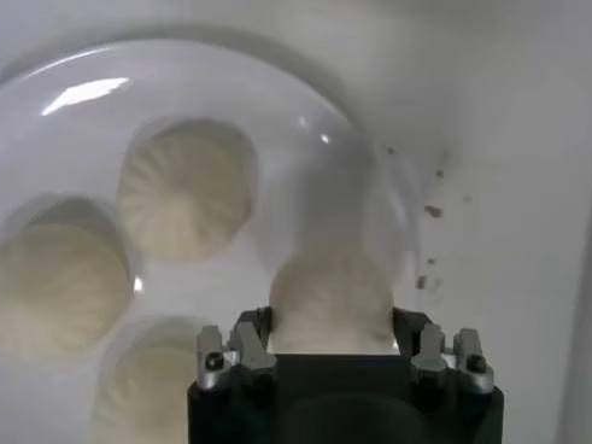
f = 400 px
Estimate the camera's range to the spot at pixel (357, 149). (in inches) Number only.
12.3
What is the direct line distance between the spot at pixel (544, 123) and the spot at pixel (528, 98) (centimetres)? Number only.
2.8
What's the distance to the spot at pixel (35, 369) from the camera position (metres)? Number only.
0.282
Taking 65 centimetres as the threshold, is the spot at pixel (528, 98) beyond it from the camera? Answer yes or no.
No
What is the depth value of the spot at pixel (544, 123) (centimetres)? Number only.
35.3
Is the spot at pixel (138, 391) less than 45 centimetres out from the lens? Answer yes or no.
Yes
